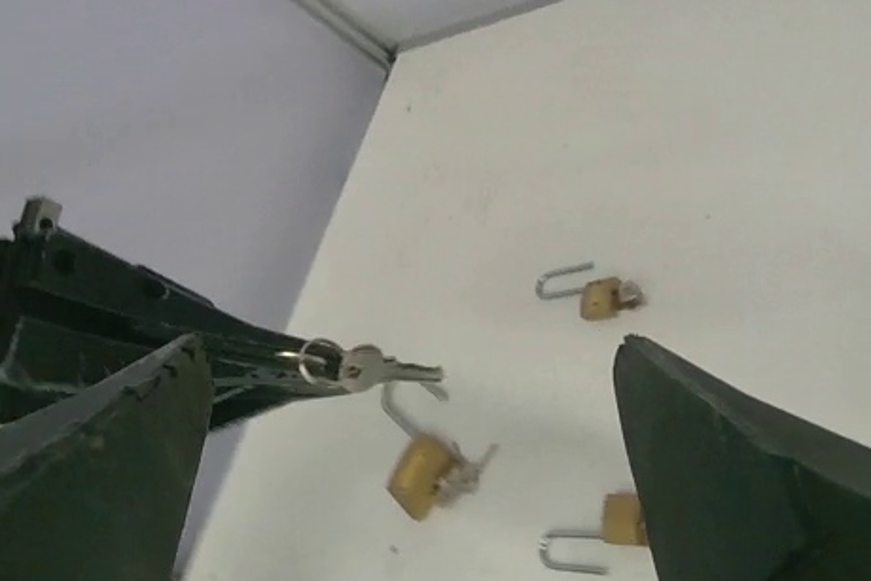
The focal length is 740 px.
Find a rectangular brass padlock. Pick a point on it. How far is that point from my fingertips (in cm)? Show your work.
Where the fingertips would meet: at (414, 349), depth: about 14.9 cm
Rectangular brass padlock: at (622, 527), depth: about 44.1 cm
Forward = object depth - fingertip depth = 44.1 - 14.9 = 29.2 cm
Right of the fingertips: about 12.2 cm
Down from the fingertips: about 14.1 cm
Distance = sqrt(forward^2 + right^2 + down^2) = sqrt(29.2^2 + 12.2^2 + 14.1^2) = 34.6 cm
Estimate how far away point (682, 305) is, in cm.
49.0
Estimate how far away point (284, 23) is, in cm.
95.6
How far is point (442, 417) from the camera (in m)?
0.61
